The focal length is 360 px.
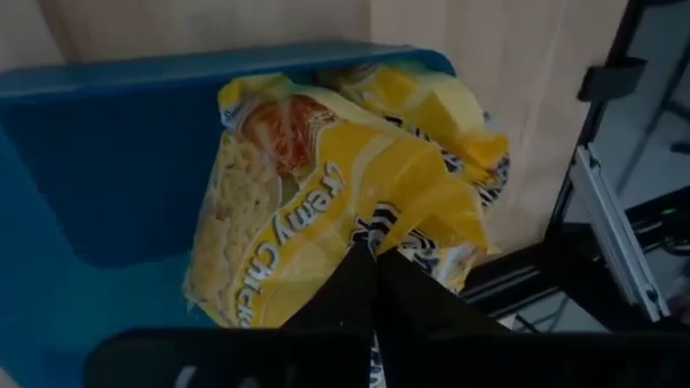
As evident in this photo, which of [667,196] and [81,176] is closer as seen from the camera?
[81,176]

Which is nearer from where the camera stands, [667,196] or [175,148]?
[175,148]

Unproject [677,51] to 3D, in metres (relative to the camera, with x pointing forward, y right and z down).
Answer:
(0.297, 0.273, -0.117)

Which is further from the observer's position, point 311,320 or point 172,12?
point 172,12

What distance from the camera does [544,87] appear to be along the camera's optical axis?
25.5 cm

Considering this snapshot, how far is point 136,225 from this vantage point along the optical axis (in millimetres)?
178

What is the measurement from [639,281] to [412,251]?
0.935ft

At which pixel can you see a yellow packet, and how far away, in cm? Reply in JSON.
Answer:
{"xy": [318, 206], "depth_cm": 10.2}

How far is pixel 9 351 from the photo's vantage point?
120mm

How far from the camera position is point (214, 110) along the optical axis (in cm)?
16.8

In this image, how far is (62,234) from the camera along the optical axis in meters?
0.165

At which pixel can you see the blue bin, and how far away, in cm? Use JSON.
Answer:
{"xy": [107, 185], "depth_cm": 16.4}

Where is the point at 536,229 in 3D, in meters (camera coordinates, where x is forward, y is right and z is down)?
(0.336, 0.179, 0.033)

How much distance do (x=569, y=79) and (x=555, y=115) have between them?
26mm

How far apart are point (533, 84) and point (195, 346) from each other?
274mm

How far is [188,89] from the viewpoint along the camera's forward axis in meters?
0.159

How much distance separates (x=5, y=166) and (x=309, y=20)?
139mm

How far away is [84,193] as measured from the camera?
6.34 inches

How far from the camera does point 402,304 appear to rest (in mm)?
70
